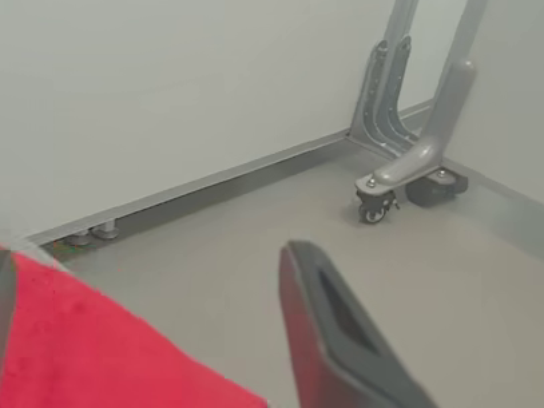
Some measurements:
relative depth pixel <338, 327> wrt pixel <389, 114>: -116.0 centimetres.
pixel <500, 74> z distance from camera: 104.8 centimetres.
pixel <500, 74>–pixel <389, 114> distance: 23.8 centimetres.
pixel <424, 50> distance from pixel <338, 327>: 122.5 centimetres.
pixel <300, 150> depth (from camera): 116.8 centimetres.
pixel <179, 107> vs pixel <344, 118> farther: Pixel <344, 118>.
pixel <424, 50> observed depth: 125.3 centimetres.
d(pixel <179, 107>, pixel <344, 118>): 42.5 centimetres.
